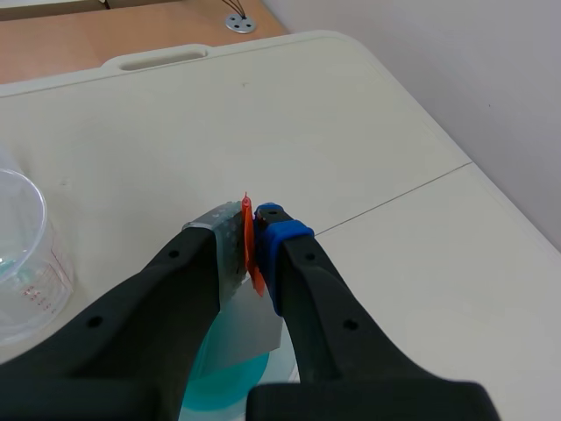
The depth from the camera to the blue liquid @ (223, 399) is 8.5 inches.
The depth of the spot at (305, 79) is 16.4 inches.
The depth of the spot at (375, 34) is 24.5 inches.
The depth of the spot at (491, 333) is 11.6 inches.
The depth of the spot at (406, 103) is 17.0 inches.
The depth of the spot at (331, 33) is 18.7 inches.
